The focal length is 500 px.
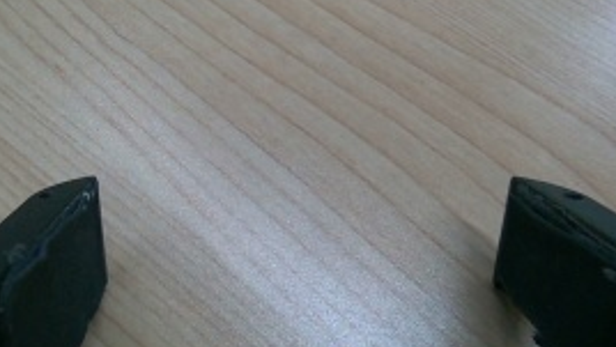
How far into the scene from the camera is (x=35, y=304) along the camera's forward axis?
0.204 feet

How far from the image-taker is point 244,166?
115 millimetres

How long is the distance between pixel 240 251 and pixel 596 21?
117 millimetres

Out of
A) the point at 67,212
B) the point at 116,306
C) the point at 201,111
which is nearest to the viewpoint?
the point at 67,212

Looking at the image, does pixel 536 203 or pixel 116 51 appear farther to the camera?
pixel 116 51

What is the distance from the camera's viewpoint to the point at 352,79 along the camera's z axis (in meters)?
0.13

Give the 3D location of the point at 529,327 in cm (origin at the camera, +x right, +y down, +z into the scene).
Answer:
(4.3, 3.0, 10.3)

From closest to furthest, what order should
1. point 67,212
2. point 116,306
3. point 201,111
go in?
point 67,212 < point 116,306 < point 201,111

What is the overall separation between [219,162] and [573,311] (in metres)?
0.07

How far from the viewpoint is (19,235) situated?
65 mm

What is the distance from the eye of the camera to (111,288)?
0.323ft

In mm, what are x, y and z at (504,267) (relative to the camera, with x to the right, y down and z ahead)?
(38, 18, 102)

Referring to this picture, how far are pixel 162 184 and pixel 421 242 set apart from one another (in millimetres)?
58

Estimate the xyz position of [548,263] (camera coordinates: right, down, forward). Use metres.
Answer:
(0.034, 0.013, 0.074)

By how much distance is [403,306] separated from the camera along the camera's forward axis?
0.336ft

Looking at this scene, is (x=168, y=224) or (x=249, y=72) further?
(x=249, y=72)

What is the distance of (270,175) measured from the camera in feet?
0.37

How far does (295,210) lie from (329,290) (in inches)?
0.75

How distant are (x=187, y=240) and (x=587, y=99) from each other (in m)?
0.10

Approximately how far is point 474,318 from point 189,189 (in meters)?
0.07

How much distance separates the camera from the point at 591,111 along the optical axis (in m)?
0.13

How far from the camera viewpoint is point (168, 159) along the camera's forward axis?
114 millimetres

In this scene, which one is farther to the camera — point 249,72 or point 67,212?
point 249,72
